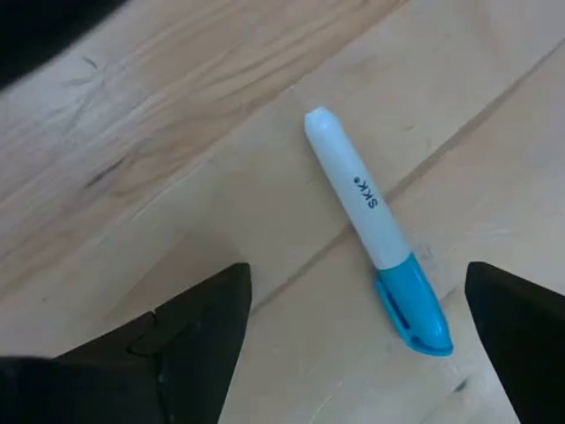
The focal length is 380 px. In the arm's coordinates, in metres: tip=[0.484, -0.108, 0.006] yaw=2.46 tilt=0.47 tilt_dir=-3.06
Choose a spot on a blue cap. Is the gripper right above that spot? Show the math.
Blue cap: at (417, 306)
Where the gripper would land: (345, 274)
Error right in the image: about 0.020 m
Error up in the image: about -0.010 m
Image right, in the arm's axes = (cos(yaw), sin(yaw)) = (cos(2.46), sin(2.46)) = (-0.777, 0.630)
Image up, in the arm's axes = (-sin(yaw), cos(yaw)) = (-0.630, -0.777)
Move = error right * image right + error up * image up = 0.020 * (-0.777, 0.630) + (-0.010) * (-0.630, -0.777) = (-0.009, 0.020) m
Goal = tip + move = (0.484, -0.108) + (-0.009, 0.020) = (0.475, -0.088) m
Length of the move = sqrt((-0.009)^2 + 0.020^2) = 0.022 m
Lined up (within 0.02 m)? 0.022 >= 0.02, so no
